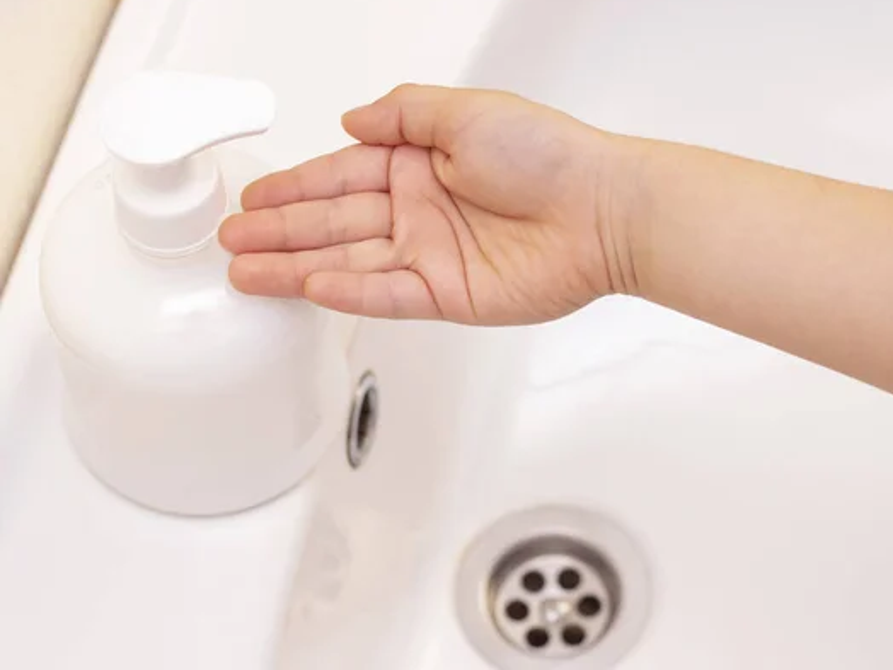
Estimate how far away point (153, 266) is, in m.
0.55
